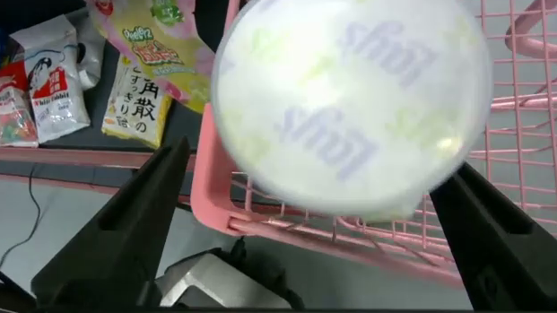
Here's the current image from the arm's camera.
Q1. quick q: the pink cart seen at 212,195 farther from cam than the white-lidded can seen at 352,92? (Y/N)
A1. Y

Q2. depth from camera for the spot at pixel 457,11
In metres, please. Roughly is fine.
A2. about 0.07 m

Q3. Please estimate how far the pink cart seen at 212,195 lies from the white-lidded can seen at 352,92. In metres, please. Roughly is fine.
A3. about 0.13 m

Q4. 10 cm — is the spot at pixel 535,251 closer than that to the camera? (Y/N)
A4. Y

